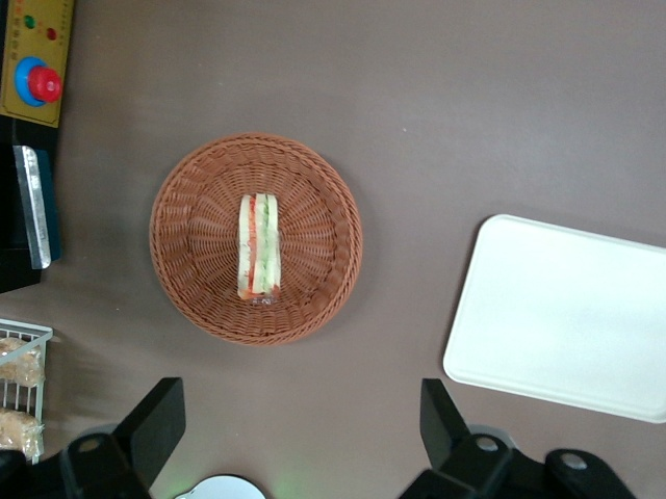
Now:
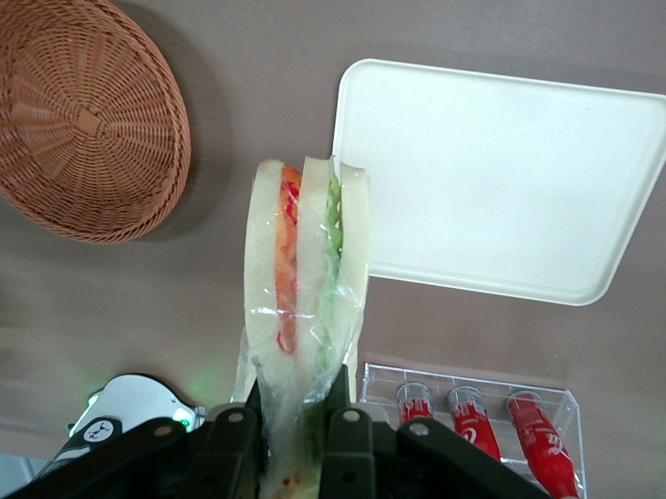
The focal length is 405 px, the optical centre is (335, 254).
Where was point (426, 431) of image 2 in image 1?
on the gripper
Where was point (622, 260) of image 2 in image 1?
out of view
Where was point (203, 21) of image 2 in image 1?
[375, 172]
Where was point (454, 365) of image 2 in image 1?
hidden
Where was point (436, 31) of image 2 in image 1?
[555, 200]
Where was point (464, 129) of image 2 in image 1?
[570, 272]
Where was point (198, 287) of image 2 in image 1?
[317, 389]
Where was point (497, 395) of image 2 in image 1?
out of view
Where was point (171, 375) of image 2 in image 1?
[263, 477]
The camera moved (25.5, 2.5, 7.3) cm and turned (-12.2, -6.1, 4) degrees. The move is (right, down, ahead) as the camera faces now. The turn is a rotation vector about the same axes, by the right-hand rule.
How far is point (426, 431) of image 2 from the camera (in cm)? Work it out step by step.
Same point in image 1: it moves with the camera, so can't triangulate
Depth ≈ 10.6 cm
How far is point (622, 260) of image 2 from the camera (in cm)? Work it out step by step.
Same point in image 1: out of view, so can't triangulate
Depth ≈ 51.7 cm
